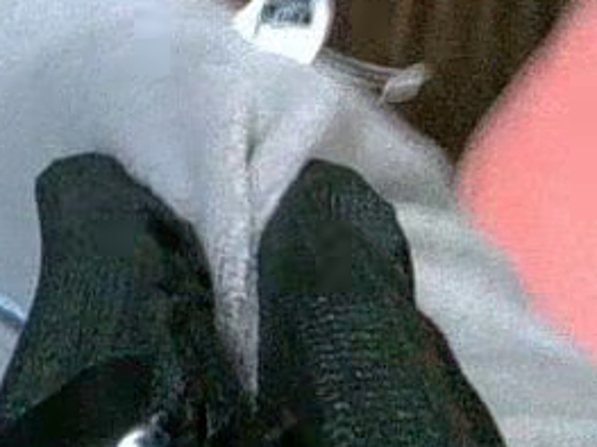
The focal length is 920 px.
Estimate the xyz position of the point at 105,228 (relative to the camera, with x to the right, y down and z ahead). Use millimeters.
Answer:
(-16, 0, 74)

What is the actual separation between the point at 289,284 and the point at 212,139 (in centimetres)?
2.1

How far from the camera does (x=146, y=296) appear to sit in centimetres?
6.7

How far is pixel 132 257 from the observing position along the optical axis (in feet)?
0.232

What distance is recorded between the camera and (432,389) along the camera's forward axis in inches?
2.62

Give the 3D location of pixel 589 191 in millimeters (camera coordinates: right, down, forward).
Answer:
(152, -19, 524)

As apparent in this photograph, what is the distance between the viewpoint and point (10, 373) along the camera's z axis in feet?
0.218

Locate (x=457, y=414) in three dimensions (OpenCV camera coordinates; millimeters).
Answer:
(10, 13, 67)

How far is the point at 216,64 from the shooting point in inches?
3.83

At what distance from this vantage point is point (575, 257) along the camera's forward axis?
0.525 m

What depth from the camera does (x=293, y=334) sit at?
0.224 ft

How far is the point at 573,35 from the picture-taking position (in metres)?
0.555

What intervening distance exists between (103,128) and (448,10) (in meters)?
0.620

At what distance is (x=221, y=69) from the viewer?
96 mm

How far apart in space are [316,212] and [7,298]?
0.050 metres
